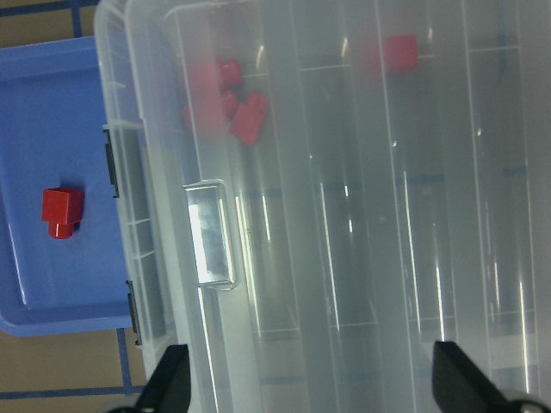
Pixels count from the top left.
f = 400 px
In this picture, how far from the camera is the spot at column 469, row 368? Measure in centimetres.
about 12.2 centimetres
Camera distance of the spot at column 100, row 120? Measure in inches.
about 18.5 inches
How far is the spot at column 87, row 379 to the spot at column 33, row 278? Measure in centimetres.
about 14.5 centimetres
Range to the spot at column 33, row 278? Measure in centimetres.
about 49.3 centimetres
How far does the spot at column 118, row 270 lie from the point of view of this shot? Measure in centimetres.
about 48.9 centimetres
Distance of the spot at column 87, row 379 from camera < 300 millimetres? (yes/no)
no
